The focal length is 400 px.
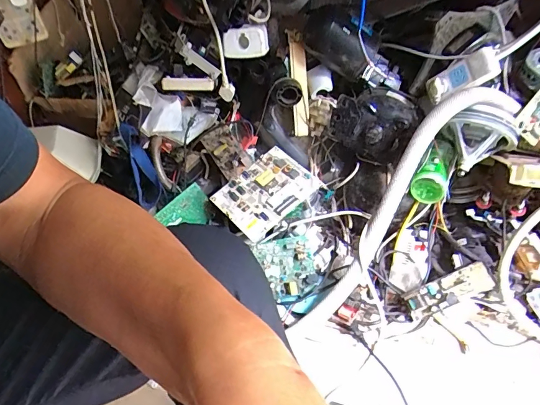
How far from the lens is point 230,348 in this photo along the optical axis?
6.05 inches

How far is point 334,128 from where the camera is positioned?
2.872ft

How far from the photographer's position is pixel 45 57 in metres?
0.876

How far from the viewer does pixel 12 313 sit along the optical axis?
1.067 feet

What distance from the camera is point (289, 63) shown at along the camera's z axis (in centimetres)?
91.3

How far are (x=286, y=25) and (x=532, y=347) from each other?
2.794ft

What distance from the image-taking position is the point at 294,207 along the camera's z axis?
824mm

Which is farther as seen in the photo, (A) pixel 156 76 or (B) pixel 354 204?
(B) pixel 354 204

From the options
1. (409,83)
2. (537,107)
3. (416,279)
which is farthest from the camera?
(409,83)

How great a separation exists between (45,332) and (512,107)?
840 millimetres

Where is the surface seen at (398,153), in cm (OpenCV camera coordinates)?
(27.3, -10.4, 85.3)

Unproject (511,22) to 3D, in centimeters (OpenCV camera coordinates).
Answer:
(51.2, -38.2, 85.0)

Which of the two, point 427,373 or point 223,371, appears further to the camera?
point 427,373

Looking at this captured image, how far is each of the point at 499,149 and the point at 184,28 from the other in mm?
686

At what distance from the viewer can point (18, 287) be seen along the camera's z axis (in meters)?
0.322

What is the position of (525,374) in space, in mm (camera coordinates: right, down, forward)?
(499, 337, 782)

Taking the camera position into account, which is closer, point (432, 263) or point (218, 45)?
point (218, 45)

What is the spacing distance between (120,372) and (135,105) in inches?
23.38

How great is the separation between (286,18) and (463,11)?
36.0 cm

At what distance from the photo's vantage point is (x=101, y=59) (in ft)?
2.445

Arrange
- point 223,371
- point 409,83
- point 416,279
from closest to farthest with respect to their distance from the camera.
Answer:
point 223,371
point 416,279
point 409,83

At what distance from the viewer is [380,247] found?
918mm

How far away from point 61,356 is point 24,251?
10.2cm
